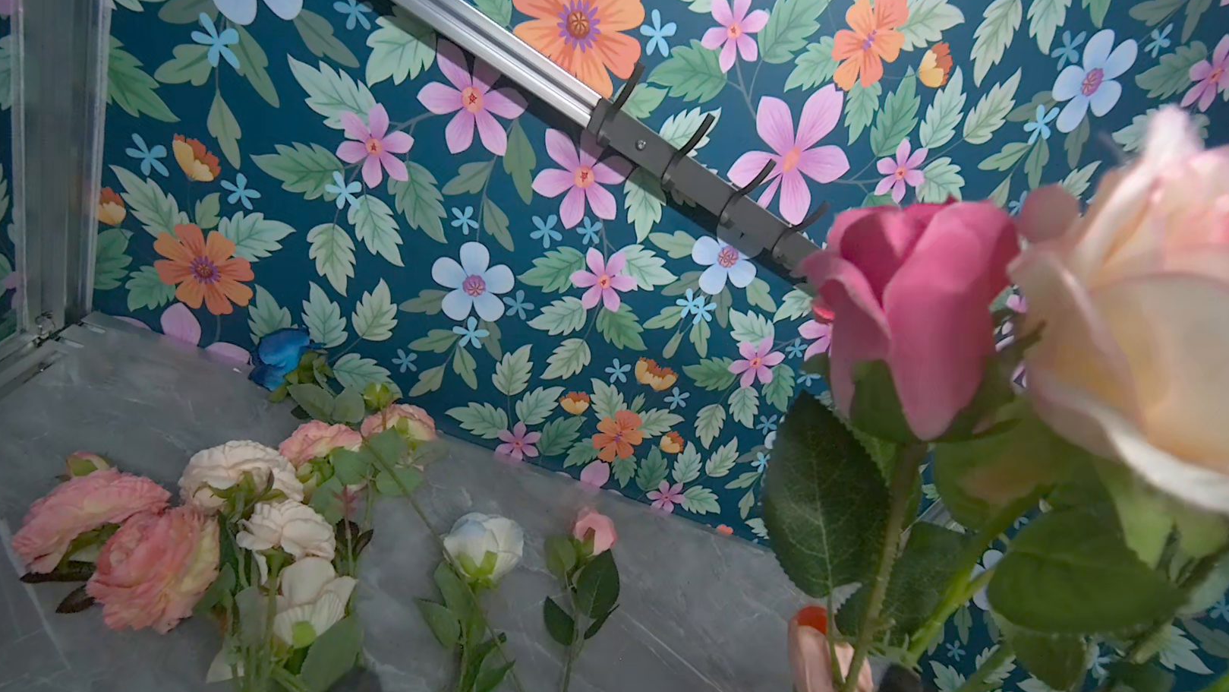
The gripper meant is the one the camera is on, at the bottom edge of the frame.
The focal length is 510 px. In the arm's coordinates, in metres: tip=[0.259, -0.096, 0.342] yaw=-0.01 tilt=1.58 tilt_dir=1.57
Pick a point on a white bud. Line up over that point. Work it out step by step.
White bud: pixel (483, 545)
Going straight down, the gripper lands: below the image
Offset right in the image ≈ -0.004 m
Offset up in the image ≈ 0.309 m
Image right, in the arm's axes = (cos(yaw), sin(yaw)) = (cos(-0.01), sin(-0.01)) = (1.000, -0.010)
Image up, in the arm's axes = (-sin(yaw), cos(yaw)) = (0.010, 1.000)
Move = offset right * image right + offset up * image up = -0.004 * (1.000, -0.010) + 0.309 * (0.010, 1.000) = (-0.001, 0.309) m
Goal = tip + move = (0.259, -0.096) + (-0.001, 0.309) = (0.258, 0.213) m
Length of the move = sqrt((-0.001)^2 + 0.309^2) = 0.309 m
Lined up before moving (within 0.02 m)? 0.309 >= 0.02, so no
